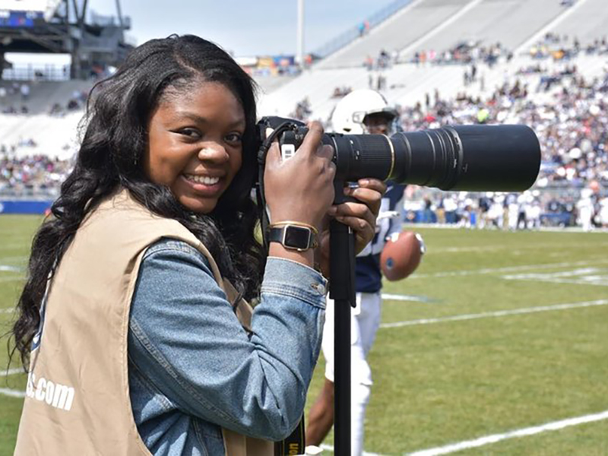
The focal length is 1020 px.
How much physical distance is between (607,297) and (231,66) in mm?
11584

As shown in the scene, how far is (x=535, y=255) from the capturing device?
64.4 ft

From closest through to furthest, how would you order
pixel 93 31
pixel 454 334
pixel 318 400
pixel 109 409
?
pixel 109 409 < pixel 318 400 < pixel 454 334 < pixel 93 31

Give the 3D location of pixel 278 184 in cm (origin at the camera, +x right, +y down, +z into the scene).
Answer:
(-5, -8, 189)

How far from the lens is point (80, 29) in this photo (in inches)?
2409

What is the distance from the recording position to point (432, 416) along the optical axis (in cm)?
635

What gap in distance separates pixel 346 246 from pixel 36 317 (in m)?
0.66

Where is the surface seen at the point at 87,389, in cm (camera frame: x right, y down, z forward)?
(-37, 28, 175)

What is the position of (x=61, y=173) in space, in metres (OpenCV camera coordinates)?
(-11.64, -2.61, 48.67)

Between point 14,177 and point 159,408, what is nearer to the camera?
point 159,408

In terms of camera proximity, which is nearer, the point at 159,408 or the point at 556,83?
the point at 159,408

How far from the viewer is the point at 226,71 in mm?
1943

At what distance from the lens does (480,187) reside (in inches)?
89.8

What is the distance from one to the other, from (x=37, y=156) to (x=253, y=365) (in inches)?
2020

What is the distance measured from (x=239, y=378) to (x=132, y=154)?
1.55ft

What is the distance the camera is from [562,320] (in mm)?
10793

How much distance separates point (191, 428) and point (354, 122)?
366 cm

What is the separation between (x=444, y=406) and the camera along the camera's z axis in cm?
662

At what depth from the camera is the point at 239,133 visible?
197 centimetres

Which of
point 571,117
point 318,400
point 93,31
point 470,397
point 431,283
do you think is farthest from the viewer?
point 93,31

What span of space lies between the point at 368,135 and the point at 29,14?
2319 inches

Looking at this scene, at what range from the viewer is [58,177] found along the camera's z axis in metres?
47.5
